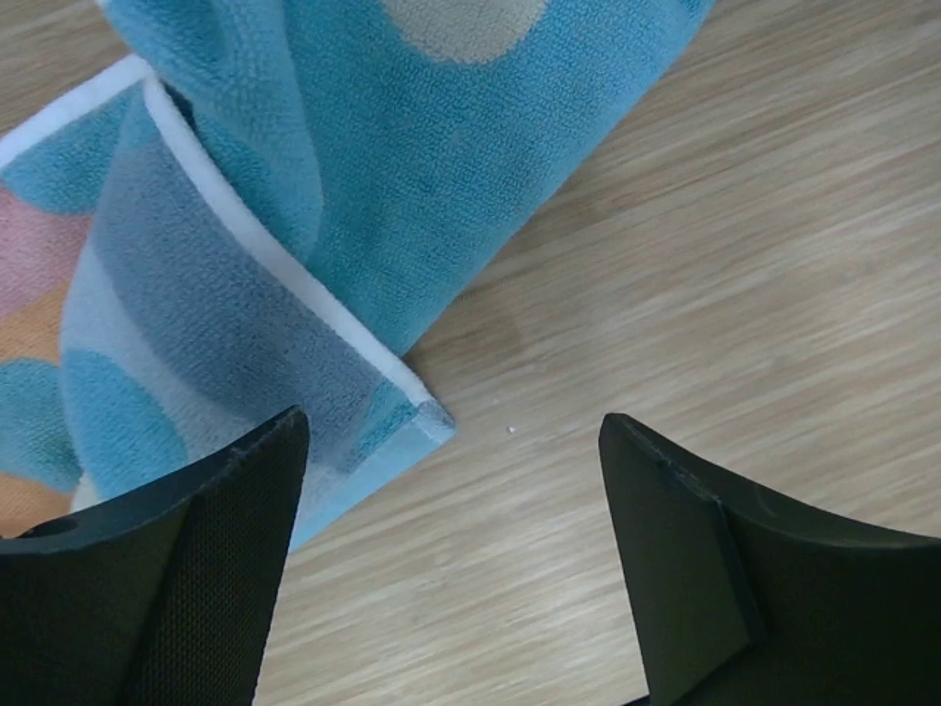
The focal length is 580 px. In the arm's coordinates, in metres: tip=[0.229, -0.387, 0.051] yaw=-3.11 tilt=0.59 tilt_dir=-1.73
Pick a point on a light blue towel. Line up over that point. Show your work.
Light blue towel: at (299, 172)
Where the gripper would land: (445, 379)
Offset right in the image ≈ -0.035 m
Offset up in the image ≈ 0.062 m
Image right, in the arm's axes = (cos(yaw), sin(yaw)) = (cos(-3.11), sin(-3.11)) = (-1.000, -0.032)
Image up, in the arm's axes = (-sin(yaw), cos(yaw)) = (0.032, -1.000)
Move = offset right · image right + offset up · image up = -0.035 · (-1.000, -0.032) + 0.062 · (0.032, -1.000) = (0.037, -0.061) m
Target = tip + move = (0.229, -0.387) + (0.037, -0.061) = (0.266, -0.448) m
Length of the move = √(0.037² + (-0.061)²) = 0.071 m
Lined up already (within 0.02 m)? 0.071 ≥ 0.02, so no
